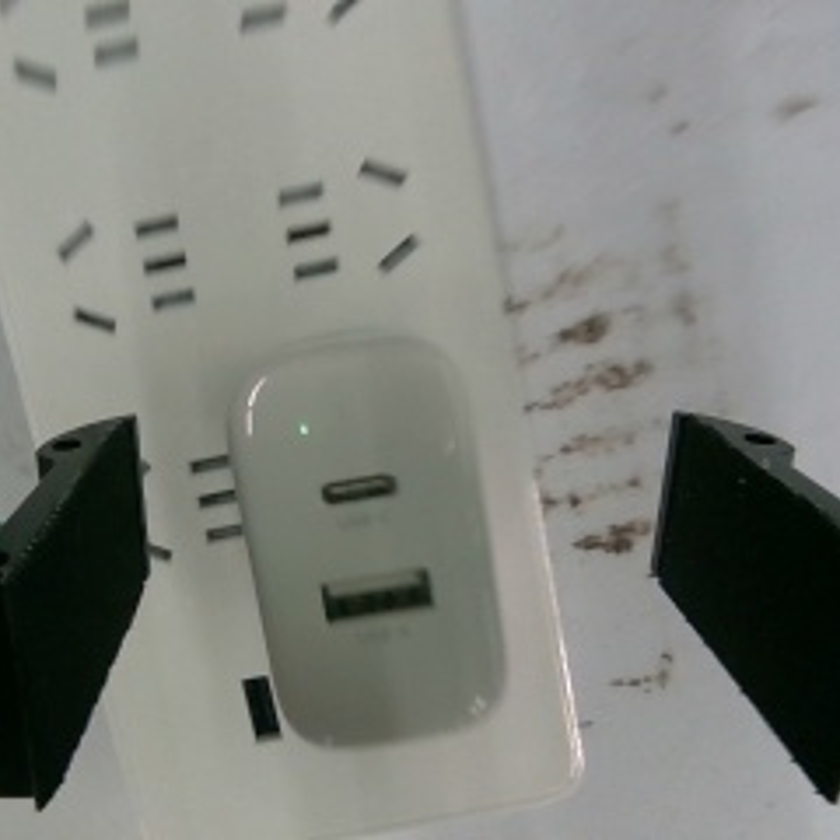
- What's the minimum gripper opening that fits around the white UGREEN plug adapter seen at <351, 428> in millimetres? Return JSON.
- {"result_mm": 41}
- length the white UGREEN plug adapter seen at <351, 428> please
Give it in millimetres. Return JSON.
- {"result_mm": 73}
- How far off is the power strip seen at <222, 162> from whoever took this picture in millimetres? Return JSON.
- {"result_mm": 127}
